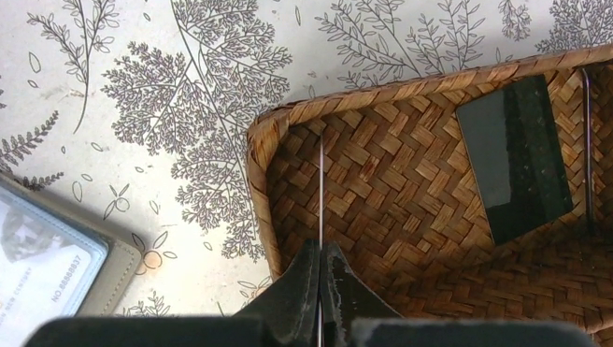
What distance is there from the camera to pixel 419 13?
0.678 ft

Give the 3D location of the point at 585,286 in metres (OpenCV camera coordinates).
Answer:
(0.134, 0.054, 0.184)

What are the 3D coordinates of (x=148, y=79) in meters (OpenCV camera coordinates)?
(-0.074, -0.043, 0.194)

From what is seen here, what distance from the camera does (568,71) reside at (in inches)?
8.54

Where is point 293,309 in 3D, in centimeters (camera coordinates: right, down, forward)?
(-0.3, 2.8, 8.1)

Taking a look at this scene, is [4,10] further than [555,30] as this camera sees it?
No

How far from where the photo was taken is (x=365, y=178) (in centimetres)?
21.3

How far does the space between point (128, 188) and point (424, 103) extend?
15.5 cm

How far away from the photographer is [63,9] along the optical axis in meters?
0.185

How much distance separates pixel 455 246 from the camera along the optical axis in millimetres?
225

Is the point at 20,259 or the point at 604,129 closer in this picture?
the point at 20,259

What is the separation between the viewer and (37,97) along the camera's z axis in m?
0.189

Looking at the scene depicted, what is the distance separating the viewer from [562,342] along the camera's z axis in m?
0.031

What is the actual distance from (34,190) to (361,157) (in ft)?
0.520

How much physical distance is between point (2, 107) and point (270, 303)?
0.174m

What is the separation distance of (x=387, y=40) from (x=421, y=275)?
5.06 inches

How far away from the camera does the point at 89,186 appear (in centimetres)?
19.7

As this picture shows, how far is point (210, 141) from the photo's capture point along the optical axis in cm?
20.2

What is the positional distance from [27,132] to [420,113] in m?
0.188

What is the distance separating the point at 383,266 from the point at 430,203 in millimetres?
43
